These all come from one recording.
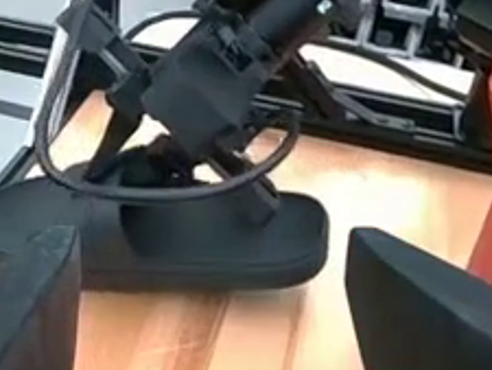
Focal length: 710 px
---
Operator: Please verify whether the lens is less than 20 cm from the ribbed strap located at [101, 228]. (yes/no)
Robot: No.
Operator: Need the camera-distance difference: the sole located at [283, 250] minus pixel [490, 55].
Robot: -11.6 cm.
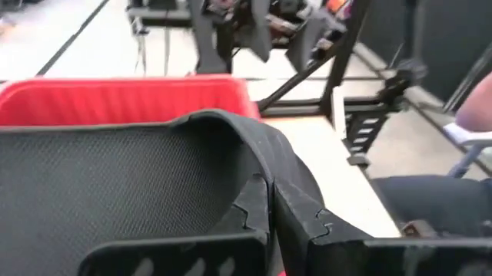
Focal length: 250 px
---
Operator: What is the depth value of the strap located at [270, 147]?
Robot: 11.9 cm.
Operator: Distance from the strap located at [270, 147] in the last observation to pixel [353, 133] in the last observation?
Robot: 84.3 cm.
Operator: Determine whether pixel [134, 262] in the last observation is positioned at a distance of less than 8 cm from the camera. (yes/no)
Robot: Yes.
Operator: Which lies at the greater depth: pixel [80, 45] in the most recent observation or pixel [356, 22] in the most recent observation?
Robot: Pixel [80, 45] in the most recent observation.
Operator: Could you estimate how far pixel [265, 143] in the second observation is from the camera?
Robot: 11.8 cm.
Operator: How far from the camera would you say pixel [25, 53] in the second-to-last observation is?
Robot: 66.4 cm.
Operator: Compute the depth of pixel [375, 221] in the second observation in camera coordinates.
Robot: 52.9 cm.
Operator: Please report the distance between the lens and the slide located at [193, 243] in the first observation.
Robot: 44.8 cm.
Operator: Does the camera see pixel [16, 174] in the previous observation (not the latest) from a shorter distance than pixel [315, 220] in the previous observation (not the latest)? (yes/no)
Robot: No.
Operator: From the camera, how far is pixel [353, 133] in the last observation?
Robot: 88.0 cm.
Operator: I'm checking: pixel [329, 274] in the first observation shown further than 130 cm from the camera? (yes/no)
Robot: No.
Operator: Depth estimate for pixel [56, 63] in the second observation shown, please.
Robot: 250.3 cm.
